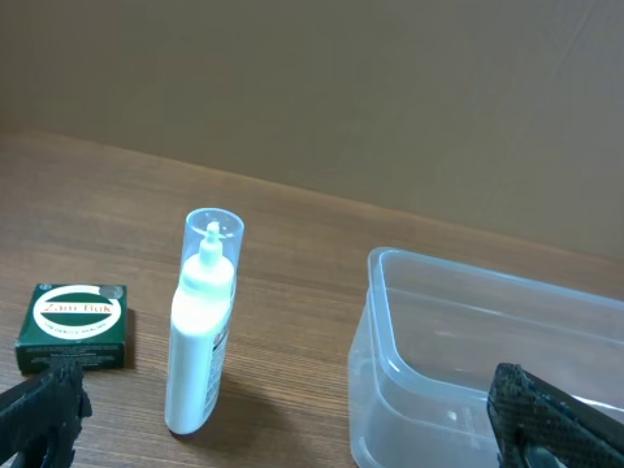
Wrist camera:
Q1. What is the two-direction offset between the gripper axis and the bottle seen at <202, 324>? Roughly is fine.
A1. Shift 4 centimetres left and 6 centimetres down.

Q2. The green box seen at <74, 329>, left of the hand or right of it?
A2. I'm going with left.

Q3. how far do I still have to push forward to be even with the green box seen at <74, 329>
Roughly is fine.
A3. Looks like 15 centimetres.

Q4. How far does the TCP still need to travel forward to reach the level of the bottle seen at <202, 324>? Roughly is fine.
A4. 10 centimetres in the pointing direction.

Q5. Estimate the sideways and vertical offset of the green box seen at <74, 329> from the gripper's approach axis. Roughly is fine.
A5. Go 14 centimetres left and 11 centimetres down.

